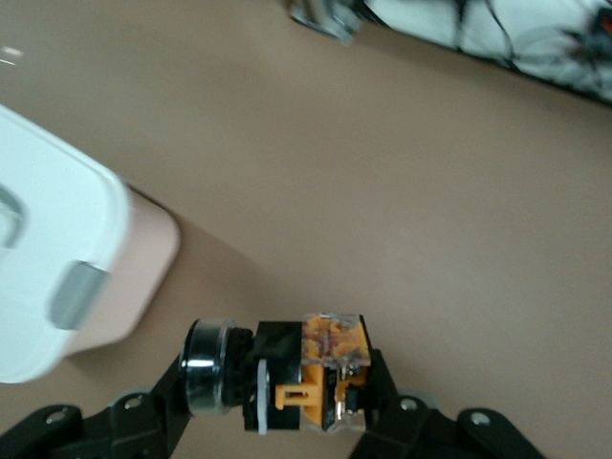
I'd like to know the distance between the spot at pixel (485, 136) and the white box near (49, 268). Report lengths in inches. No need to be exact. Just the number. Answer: 20
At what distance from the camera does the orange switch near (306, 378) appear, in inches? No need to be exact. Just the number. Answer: 5
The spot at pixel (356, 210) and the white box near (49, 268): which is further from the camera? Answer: spot at pixel (356, 210)
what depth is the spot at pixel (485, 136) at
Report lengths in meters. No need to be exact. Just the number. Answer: 0.45
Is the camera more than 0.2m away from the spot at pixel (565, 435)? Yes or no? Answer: Yes
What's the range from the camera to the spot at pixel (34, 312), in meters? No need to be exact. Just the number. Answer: 0.37
